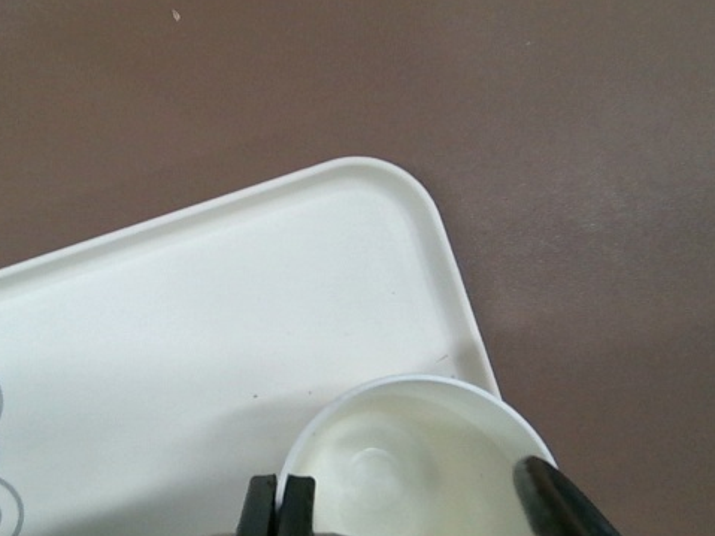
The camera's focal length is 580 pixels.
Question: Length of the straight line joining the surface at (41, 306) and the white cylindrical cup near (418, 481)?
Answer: It comes to 0.159 m.

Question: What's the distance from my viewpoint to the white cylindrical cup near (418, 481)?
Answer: Looks like 0.206 m.

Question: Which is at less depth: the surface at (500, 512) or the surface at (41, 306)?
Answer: I'd say the surface at (500, 512).

